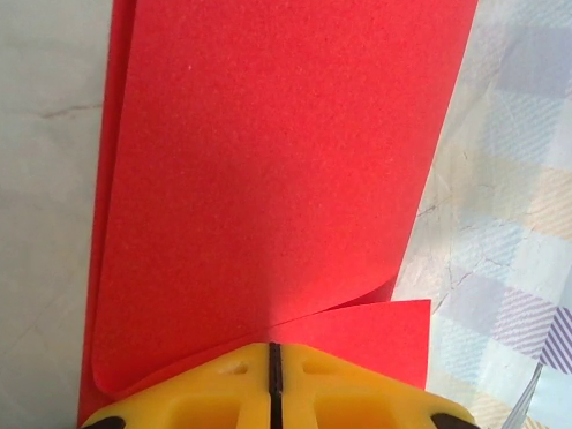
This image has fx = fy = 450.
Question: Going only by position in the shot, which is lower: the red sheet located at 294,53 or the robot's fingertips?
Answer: The robot's fingertips.

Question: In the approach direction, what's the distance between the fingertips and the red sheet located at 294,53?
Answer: 9 mm.

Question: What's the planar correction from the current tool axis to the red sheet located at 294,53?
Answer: 3 mm right / 61 mm up.

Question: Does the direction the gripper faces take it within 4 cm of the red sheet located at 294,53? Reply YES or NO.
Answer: NO.

